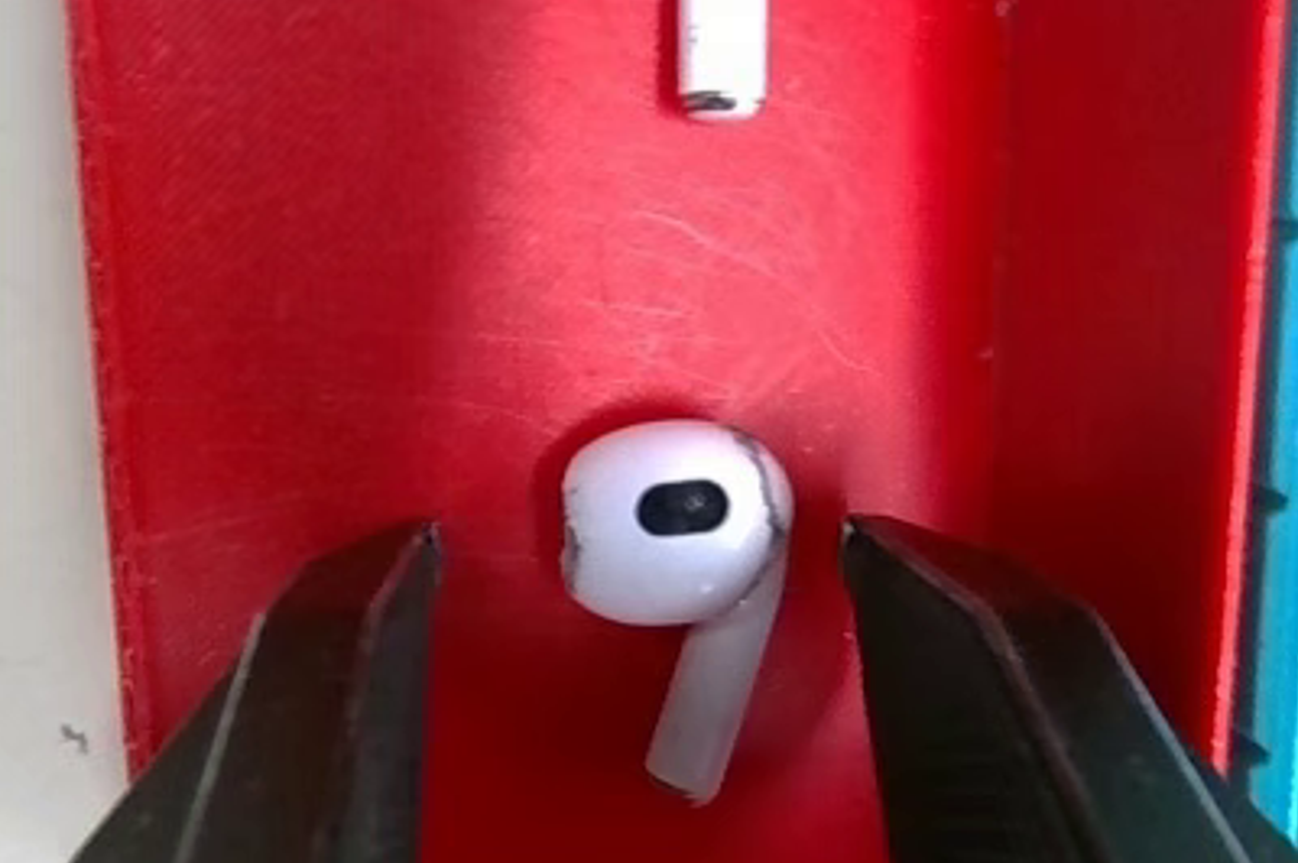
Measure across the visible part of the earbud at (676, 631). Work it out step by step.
Actual size: about 3.0 cm
Edges: (676, 423), (676, 790)
Apparent size = 790 - 423 = 367 px
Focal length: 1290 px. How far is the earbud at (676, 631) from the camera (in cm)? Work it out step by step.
Distance = focal length * actual size / apparent size = 1290 * 3.0 / 367 = 10.5 cm
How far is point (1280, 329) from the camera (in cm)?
8.6
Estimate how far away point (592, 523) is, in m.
0.099
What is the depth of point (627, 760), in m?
0.106
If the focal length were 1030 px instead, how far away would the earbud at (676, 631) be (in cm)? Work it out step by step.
Distance = focal length * actual size / apparent size = 1030 * 3.0 / 367 = 8.4 cm
